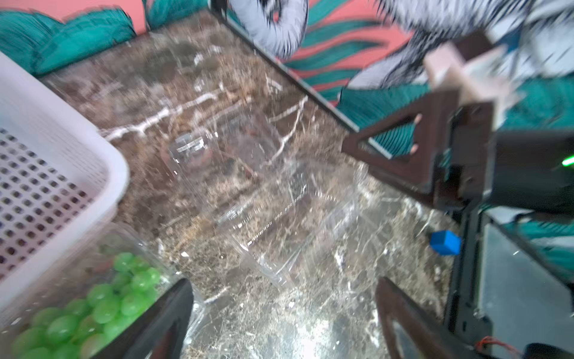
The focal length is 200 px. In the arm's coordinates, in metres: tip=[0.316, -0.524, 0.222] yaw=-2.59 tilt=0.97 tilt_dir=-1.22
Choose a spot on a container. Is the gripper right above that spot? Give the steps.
Container: at (112, 266)
Where the gripper would land: (238, 285)
Error right in the image ≈ -0.150 m
Error up in the image ≈ 0.020 m
Image right, in the arm's axes = (cos(yaw), sin(yaw)) = (cos(-2.59), sin(-2.59)) = (-0.852, -0.524)
Image up, in the arm's axes = (-sin(yaw), cos(yaw)) = (0.524, -0.852)
Move = error right · image right + error up · image up = -0.150 · (-0.852, -0.524) + 0.020 · (0.524, -0.852) = (0.138, 0.062) m
Goal = tip + move = (0.316, -0.524) + (0.138, 0.062) = (0.454, -0.462) m
Distance to move = √(0.138² + 0.062²) = 0.151 m
Lined up (within 0.02 m)? 0.151 ≥ 0.02, so no
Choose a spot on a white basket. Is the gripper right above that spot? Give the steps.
White basket: at (62, 170)
Where the gripper would land: (238, 285)
Error right in the image ≈ -0.232 m
Error up in the image ≈ 0.121 m
Image right, in the arm's axes = (cos(yaw), sin(yaw)) = (cos(-2.59), sin(-2.59)) = (-0.852, -0.524)
Image up, in the arm's axes = (-sin(yaw), cos(yaw)) = (0.524, -0.852)
Move = error right · image right + error up · image up = -0.232 · (-0.852, -0.524) + 0.121 · (0.524, -0.852) = (0.261, 0.018) m
Goal = tip + move = (0.316, -0.524) + (0.261, 0.018) = (0.577, -0.506) m
Distance to move = √(0.261² + 0.018²) = 0.262 m
Lined up (within 0.02 m)? 0.262 ≥ 0.02, so no
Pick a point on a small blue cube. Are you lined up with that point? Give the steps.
Small blue cube: at (445, 241)
Where the gripper would land: (238, 285)
Error right in the image ≈ 0.358 m
Error up in the image ≈ 0.064 m
Image right, in the arm's axes = (cos(yaw), sin(yaw)) = (cos(-2.59), sin(-2.59)) = (-0.852, -0.524)
Image up, in the arm's axes = (-sin(yaw), cos(yaw)) = (0.524, -0.852)
Move = error right · image right + error up · image up = 0.358 · (-0.852, -0.524) + 0.064 · (0.524, -0.852) = (-0.271, -0.242) m
Goal = tip + move = (0.316, -0.524) + (-0.271, -0.242) = (0.045, -0.766) m
Distance to move = √((-0.271)² + (-0.242)²) = 0.363 m
Lined up (within 0.02 m)? 0.363 ≥ 0.02, so no
